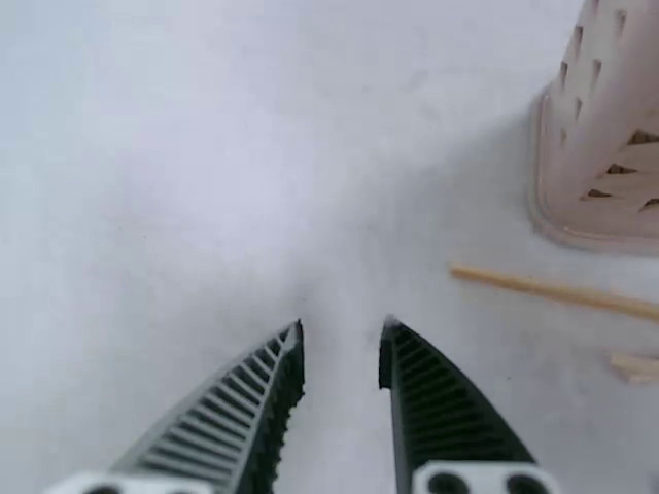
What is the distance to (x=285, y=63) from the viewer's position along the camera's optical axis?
0.209 m

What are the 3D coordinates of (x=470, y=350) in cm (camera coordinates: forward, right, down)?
(15.9, 5.1, 3.7)

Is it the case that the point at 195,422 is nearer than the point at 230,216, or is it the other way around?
the point at 195,422

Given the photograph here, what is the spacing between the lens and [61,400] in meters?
0.185

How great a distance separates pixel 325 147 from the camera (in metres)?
0.191

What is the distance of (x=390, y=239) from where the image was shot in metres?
0.174

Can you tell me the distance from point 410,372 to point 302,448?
0.242ft

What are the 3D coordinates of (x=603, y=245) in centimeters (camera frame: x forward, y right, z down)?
(15.9, 9.7, 0.1)

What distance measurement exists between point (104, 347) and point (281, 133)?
4.45 inches

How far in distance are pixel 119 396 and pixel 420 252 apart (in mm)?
128

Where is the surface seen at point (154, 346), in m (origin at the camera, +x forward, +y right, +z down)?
(0.186, -0.065, 0.042)

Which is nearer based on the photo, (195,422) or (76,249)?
(195,422)

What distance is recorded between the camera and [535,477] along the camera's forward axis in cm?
7.4

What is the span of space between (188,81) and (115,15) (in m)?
0.056

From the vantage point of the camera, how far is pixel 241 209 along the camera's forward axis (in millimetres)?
191

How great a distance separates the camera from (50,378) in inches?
7.35

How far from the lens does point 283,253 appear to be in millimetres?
182

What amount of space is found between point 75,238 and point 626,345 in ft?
0.692

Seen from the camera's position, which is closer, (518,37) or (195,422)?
(195,422)

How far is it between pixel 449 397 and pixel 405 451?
1.6 centimetres

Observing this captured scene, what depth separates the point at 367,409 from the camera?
0.534 feet
